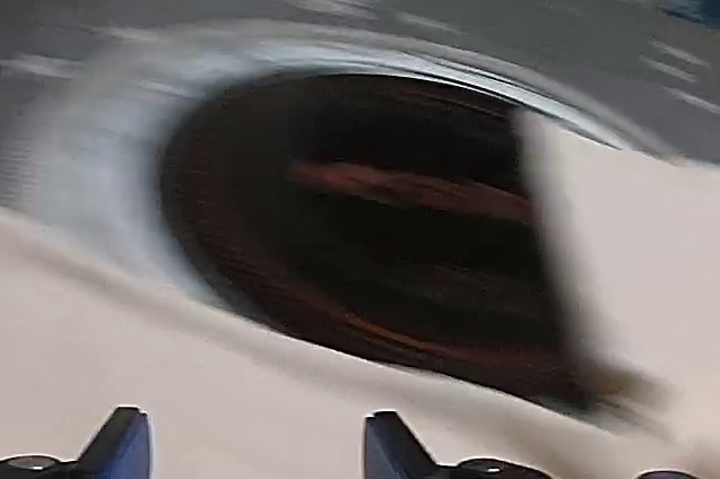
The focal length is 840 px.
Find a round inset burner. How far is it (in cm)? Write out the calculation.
Location: (362, 212)
Edges: (162, 160), (541, 254)
Size in the image = sqrt((541 - 162)^2 + (254 - 160)^2) = 390 px
Actual size ≈ 14.8 cm
Depth = focal length * actual size / size in the image = 840 * 14.8 / 390 = 31.9 cm
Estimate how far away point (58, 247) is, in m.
0.25
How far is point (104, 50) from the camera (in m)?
0.38
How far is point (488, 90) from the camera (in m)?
0.42
